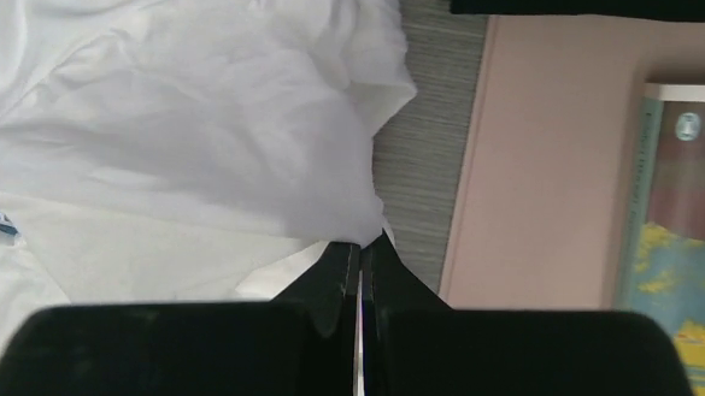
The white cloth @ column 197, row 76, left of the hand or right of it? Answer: left
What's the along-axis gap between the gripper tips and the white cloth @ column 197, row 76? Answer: 5.3 centimeters
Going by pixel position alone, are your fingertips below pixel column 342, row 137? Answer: yes
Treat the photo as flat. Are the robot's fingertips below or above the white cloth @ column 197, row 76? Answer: below
